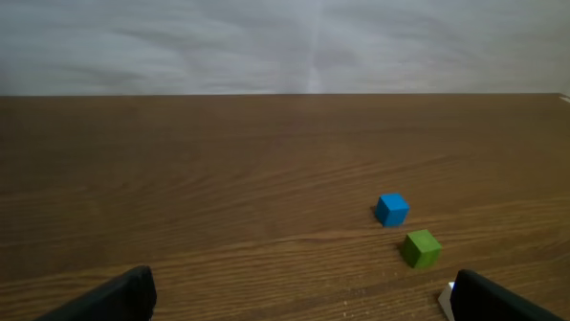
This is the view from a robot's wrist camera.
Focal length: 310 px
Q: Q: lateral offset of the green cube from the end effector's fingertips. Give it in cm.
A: 11.1 right
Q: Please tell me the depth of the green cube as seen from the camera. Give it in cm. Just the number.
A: 31.0
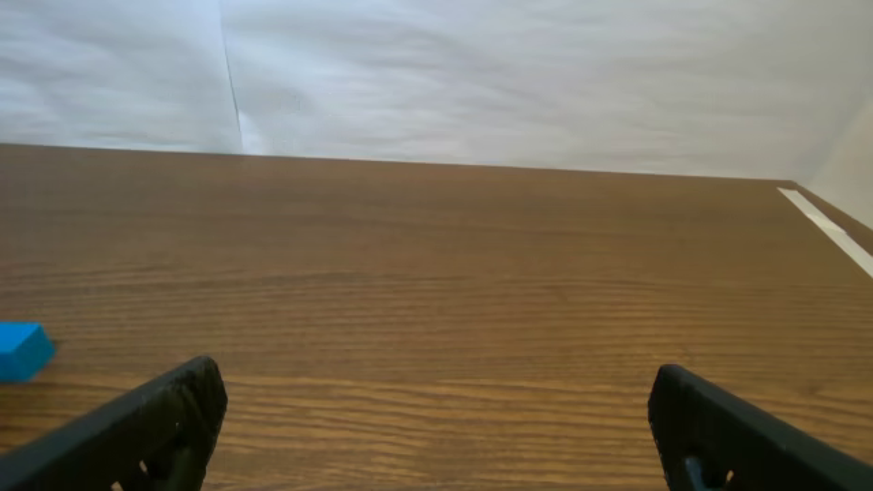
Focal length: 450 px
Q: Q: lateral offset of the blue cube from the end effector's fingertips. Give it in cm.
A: 26.5 left
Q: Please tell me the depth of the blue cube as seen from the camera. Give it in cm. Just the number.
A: 28.3
